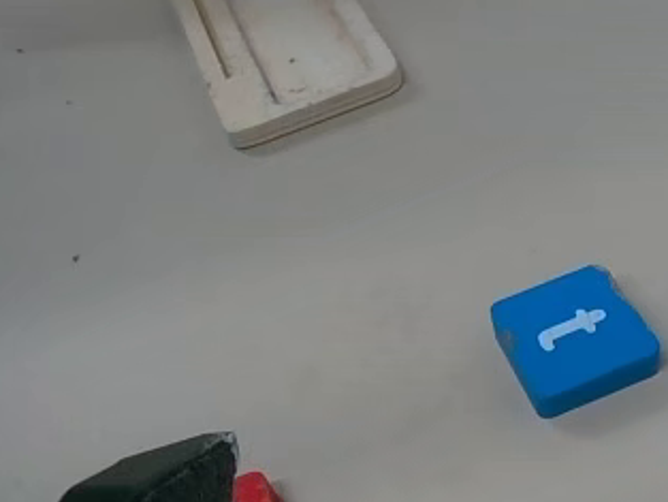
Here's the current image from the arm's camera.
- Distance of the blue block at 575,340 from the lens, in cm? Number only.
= 18.4
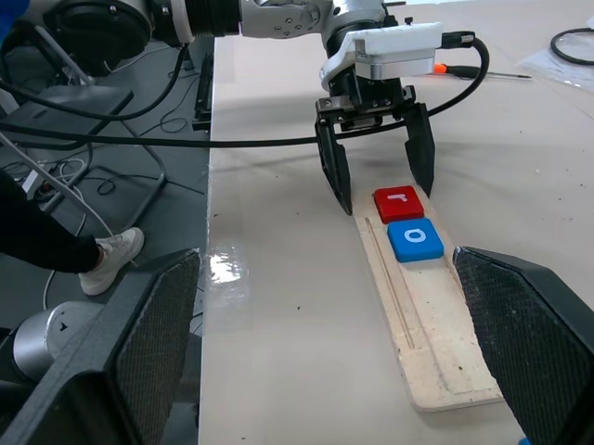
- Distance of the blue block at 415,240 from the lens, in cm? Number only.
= 24.9
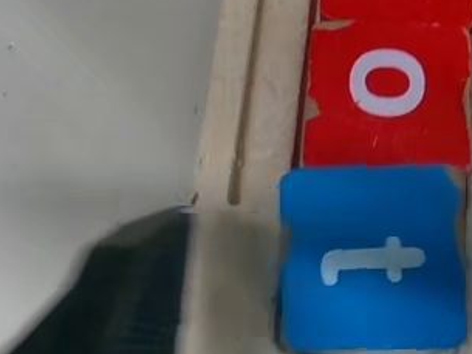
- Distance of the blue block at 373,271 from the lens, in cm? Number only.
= 9.8
